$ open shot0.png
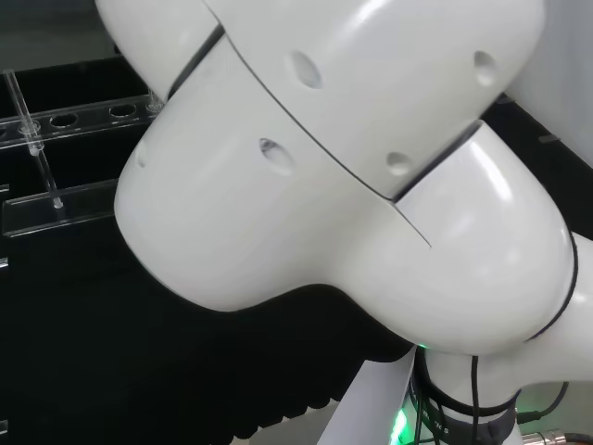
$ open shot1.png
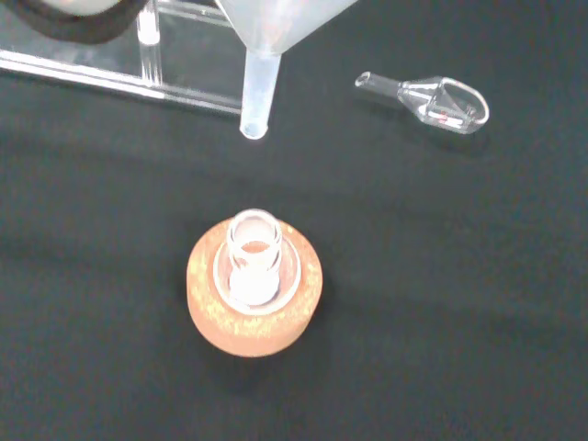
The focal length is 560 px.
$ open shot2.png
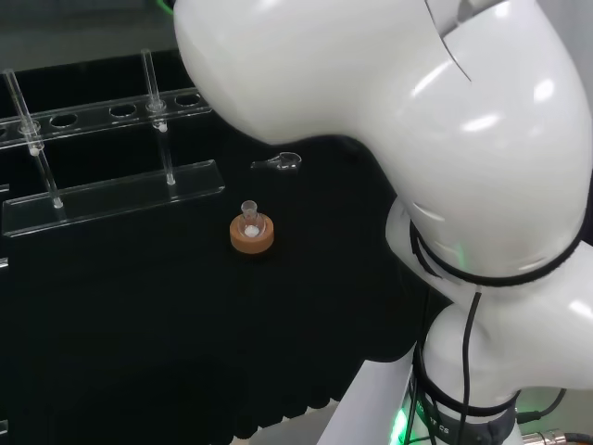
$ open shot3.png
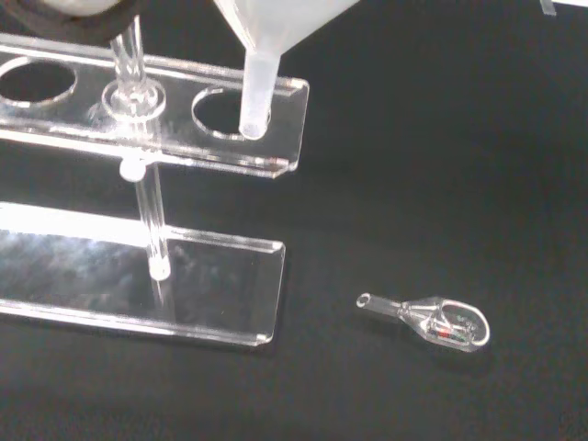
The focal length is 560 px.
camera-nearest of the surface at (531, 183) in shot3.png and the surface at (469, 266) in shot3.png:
surface at (469, 266) in shot3.png
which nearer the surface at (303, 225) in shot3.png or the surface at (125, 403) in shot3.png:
surface at (125, 403) in shot3.png
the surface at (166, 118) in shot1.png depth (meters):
0.410
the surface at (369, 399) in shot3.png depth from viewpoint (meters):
0.423
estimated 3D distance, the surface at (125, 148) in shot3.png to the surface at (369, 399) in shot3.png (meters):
0.255
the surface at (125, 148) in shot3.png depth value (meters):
0.309
